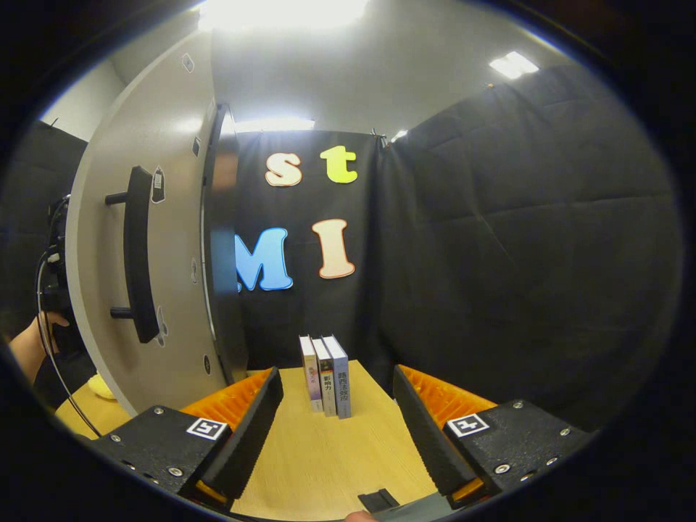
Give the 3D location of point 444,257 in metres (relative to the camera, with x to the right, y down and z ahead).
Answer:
(0.357, -0.015, 0.812)

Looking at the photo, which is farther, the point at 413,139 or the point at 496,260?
the point at 413,139

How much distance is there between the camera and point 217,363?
0.368 meters

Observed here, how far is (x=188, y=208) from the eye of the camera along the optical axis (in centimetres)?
31.1

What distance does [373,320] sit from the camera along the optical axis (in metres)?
1.012

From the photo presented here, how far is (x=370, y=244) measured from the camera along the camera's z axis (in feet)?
3.523

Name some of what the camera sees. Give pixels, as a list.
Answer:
- wooden table (320, 465)
- door (160, 239)

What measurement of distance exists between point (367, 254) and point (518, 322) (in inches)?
28.13

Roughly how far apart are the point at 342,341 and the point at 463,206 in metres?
0.794

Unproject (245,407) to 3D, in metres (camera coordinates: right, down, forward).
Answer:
(-0.053, 0.088, 0.090)

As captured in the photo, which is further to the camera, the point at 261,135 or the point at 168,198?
the point at 261,135

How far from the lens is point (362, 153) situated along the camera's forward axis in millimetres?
1131

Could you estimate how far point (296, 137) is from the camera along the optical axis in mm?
1048

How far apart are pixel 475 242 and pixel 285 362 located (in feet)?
3.051

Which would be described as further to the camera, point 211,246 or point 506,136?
point 506,136

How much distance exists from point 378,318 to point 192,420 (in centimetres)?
100.1

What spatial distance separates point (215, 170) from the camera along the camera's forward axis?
381 mm

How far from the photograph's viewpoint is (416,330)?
86.3 centimetres
